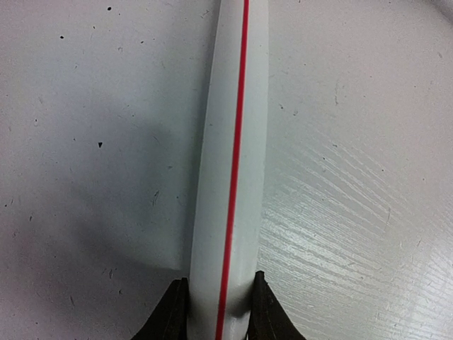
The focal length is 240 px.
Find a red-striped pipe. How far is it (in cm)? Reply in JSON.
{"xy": [228, 156], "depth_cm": 10.0}
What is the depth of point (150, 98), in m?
0.111
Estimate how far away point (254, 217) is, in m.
0.099
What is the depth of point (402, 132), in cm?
11.2
